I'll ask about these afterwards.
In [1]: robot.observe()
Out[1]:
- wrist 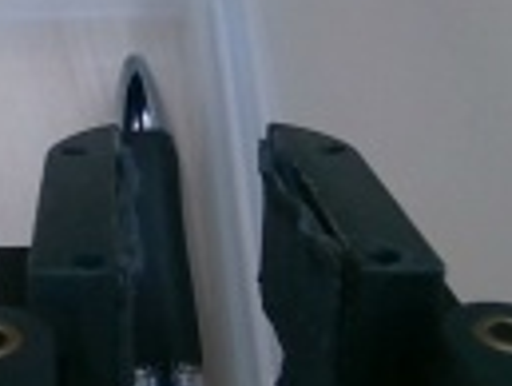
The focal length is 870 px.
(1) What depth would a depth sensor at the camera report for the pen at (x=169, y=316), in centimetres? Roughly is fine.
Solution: 11 centimetres
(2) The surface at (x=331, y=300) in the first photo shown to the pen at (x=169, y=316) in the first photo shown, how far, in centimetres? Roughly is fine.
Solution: 4 centimetres
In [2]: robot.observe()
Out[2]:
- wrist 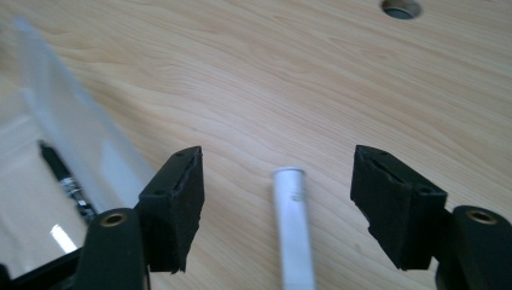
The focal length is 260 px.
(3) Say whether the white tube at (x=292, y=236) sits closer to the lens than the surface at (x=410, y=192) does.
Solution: No
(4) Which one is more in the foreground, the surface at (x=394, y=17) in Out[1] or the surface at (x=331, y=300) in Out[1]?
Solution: The surface at (x=331, y=300) in Out[1]
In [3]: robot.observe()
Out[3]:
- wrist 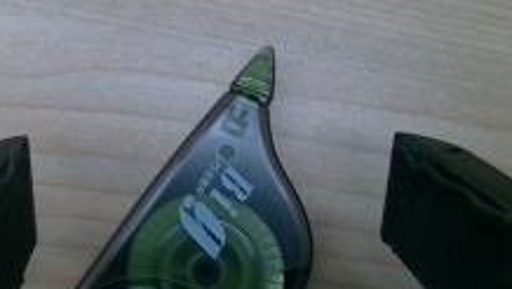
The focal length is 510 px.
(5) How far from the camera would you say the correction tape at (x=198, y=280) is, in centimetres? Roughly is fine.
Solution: 10 centimetres
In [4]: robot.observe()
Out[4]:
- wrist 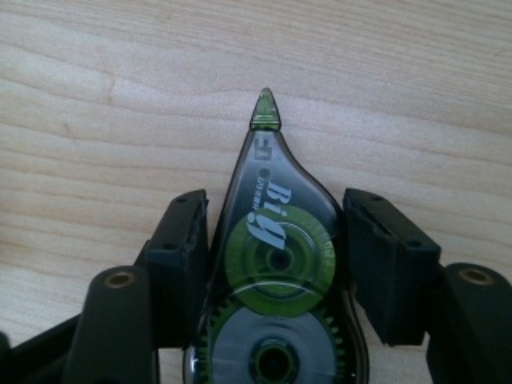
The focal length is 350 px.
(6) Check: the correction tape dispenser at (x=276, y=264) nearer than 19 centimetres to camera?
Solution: Yes
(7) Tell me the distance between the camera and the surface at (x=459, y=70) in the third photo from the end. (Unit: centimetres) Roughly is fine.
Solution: 27 centimetres
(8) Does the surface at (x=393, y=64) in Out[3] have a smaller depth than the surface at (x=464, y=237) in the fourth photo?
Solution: No
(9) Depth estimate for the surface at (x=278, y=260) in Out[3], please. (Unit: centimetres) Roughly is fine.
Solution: 10 centimetres
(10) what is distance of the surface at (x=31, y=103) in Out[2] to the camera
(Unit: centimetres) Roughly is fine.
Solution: 26 centimetres
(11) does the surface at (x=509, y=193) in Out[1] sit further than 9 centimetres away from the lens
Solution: Yes
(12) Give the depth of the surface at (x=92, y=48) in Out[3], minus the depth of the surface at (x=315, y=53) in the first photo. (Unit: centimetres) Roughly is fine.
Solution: -4 centimetres
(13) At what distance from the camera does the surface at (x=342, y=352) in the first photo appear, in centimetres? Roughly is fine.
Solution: 8 centimetres
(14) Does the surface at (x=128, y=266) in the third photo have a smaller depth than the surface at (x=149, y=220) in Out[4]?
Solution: Yes
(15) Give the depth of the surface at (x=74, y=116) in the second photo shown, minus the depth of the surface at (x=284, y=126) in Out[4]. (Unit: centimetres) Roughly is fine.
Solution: 14 centimetres
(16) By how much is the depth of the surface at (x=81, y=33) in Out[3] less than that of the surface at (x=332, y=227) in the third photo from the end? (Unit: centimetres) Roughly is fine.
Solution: 7 centimetres
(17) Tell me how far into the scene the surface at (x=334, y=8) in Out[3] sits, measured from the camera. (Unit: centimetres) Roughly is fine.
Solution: 14 centimetres
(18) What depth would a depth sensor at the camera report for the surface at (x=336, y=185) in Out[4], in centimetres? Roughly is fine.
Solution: 12 centimetres
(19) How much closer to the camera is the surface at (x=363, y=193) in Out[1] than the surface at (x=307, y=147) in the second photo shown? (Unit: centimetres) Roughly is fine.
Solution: 14 centimetres
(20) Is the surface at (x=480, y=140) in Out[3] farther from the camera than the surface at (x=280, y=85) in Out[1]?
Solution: No
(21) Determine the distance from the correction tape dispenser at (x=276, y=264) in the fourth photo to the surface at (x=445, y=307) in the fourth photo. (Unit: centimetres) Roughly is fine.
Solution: 4 centimetres
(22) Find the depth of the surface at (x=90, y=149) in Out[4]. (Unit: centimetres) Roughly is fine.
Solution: 12 centimetres
